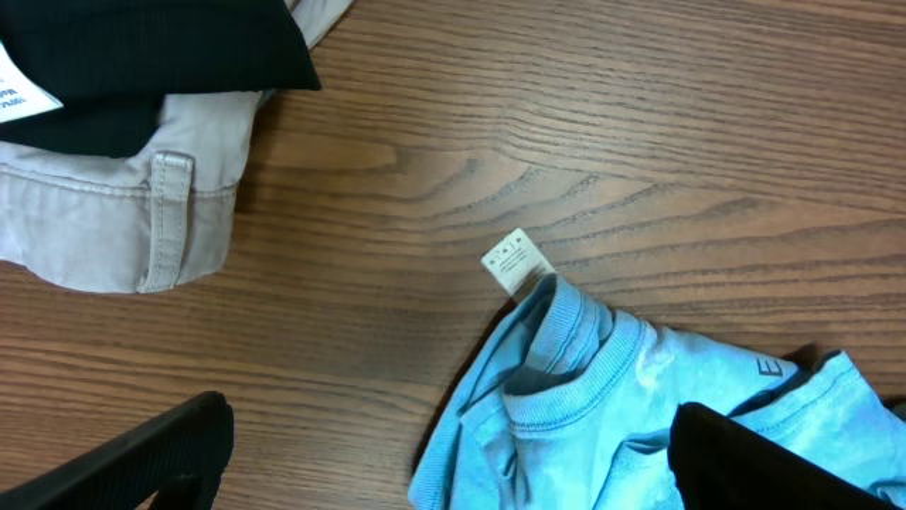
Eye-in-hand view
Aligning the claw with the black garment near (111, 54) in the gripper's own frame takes 8.6 centimetres left and 6.7 centimetres up.
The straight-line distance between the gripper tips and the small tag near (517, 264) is 14.9 centimetres.
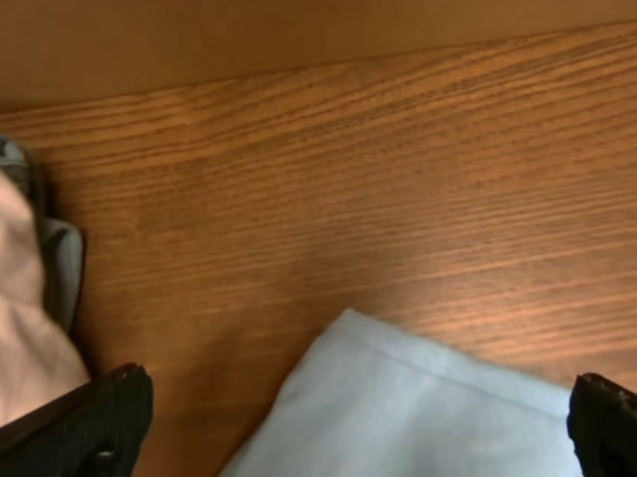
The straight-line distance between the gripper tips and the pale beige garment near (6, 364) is 13.2 centimetres.
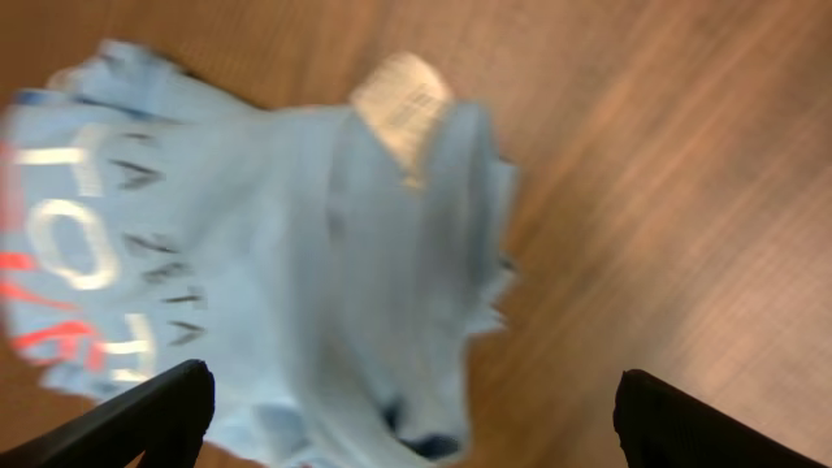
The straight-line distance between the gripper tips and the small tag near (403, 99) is 13.1 centimetres.
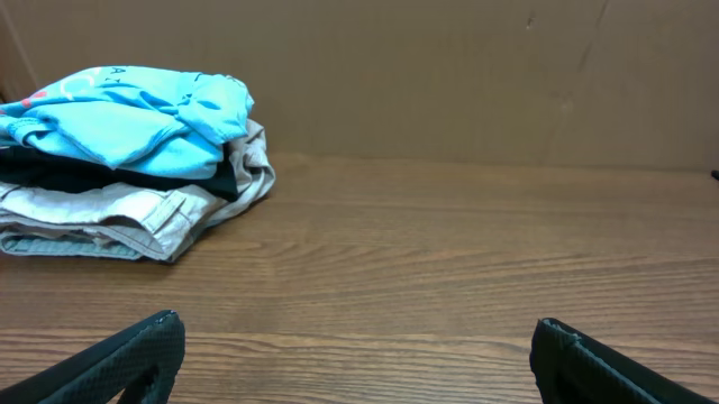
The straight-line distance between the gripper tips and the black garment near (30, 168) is 37.1 centimetres.
